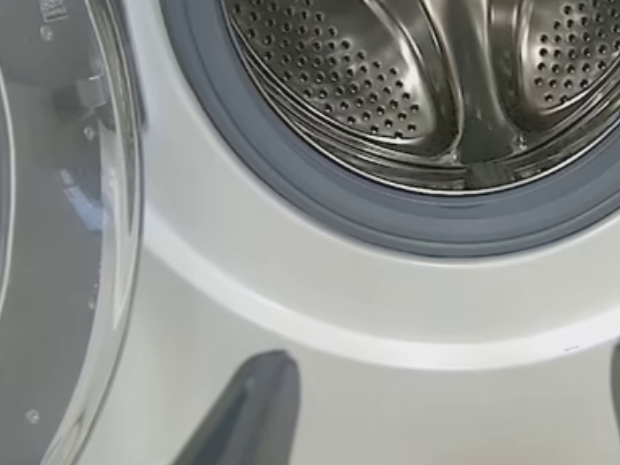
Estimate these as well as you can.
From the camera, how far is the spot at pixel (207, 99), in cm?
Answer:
46.3 cm
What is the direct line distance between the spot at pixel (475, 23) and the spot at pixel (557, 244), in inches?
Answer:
11.7 in
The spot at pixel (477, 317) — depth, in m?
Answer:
0.519 m
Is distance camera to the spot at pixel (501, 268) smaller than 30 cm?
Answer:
no
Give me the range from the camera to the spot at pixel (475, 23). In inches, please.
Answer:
28.1 in
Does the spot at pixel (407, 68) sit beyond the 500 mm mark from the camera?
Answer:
yes
